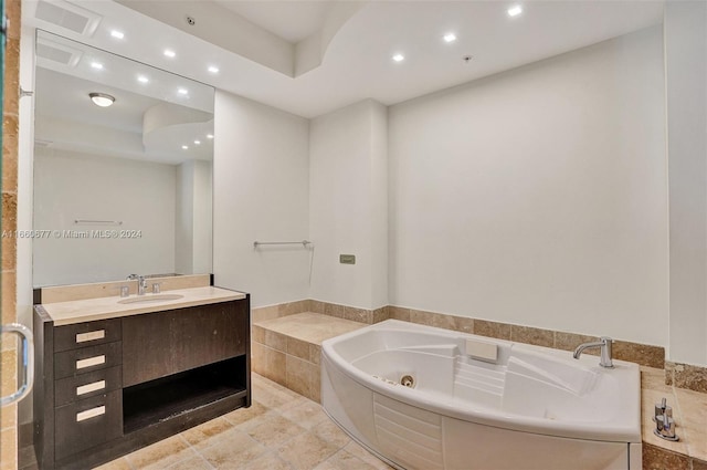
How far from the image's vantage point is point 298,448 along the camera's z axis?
206 centimetres

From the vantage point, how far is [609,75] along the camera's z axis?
2.23 metres

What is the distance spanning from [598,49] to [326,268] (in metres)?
2.69

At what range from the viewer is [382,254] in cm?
327

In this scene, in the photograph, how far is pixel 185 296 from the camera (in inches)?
97.3

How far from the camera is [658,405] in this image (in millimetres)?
1544

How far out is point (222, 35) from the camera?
92.0 inches

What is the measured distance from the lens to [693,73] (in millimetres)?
1798

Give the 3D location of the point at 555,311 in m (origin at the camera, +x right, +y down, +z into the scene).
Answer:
(1.37, 0.52, 2.42)

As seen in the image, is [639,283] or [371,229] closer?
[639,283]

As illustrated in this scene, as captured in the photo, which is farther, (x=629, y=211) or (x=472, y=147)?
(x=472, y=147)

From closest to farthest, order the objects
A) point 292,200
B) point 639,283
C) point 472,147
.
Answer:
point 639,283 → point 472,147 → point 292,200

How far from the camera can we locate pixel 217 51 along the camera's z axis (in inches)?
93.5

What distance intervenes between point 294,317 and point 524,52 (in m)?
2.80

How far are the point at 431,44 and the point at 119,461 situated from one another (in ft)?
10.0

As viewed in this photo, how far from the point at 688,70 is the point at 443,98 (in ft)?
5.00

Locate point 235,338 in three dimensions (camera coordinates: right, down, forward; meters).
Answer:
(-0.82, 0.73, 2.50)

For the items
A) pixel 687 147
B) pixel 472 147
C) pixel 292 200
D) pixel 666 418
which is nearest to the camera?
pixel 666 418

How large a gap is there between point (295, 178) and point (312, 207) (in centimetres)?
34

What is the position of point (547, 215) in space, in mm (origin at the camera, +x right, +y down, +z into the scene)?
(1331, -136, 2453)

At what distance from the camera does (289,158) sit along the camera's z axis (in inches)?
139

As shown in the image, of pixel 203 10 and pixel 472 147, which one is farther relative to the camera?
pixel 472 147

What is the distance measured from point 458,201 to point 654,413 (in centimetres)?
174
